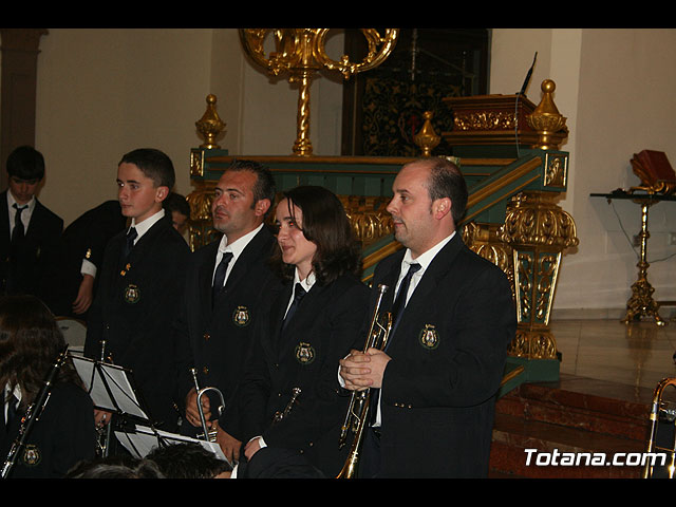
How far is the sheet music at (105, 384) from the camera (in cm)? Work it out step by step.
Edges: (72, 357), (148, 420)
Physical size: about 40.2 cm
Size in the image = sqrt((148 - 72)^2 + (420 - 357)^2) = 99 px
Focal length: about 950 px
Distance = focal length * physical size / size in the image = 950 * 40.2 / 99 = 385.8 cm
